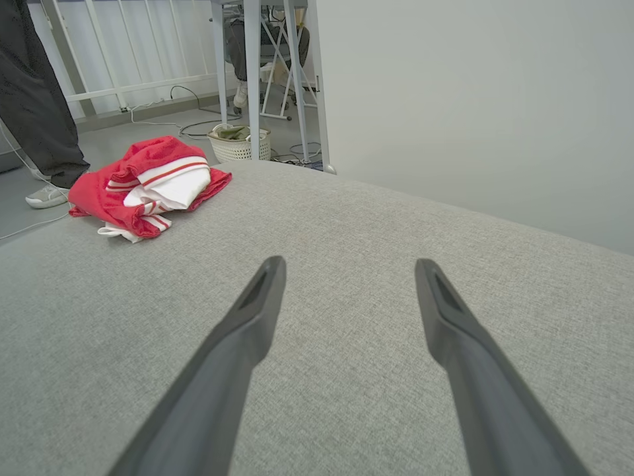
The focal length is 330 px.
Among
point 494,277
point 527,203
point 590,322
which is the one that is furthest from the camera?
point 527,203

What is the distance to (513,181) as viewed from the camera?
514 mm

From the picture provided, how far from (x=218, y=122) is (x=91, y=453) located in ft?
8.355

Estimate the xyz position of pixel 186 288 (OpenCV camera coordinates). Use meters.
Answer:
(-0.110, 0.043, 0.280)

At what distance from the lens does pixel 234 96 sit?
2859 mm

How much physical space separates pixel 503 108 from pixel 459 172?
0.135 m

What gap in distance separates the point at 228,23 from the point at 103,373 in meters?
2.331

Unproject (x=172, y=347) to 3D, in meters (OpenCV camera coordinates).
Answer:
(-0.100, 0.076, 0.229)

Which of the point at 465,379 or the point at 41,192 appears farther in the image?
the point at 41,192

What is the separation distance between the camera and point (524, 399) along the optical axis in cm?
5.8

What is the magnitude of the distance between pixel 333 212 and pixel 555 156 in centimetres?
35.9

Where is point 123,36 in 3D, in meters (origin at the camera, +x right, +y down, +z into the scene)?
(-1.459, -1.520, 2.454)

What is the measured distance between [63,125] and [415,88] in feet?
4.795

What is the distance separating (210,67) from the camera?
9.739 ft

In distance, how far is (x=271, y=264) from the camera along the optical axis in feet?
0.334

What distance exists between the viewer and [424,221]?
33.6 cm

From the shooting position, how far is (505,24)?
427 mm

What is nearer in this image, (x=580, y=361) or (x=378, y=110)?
(x=580, y=361)

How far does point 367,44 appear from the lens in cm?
60.6

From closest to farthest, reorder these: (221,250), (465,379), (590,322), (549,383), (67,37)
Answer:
1. (465,379)
2. (549,383)
3. (590,322)
4. (221,250)
5. (67,37)

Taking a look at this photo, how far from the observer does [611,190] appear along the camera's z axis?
417 millimetres

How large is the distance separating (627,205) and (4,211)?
6.955 ft
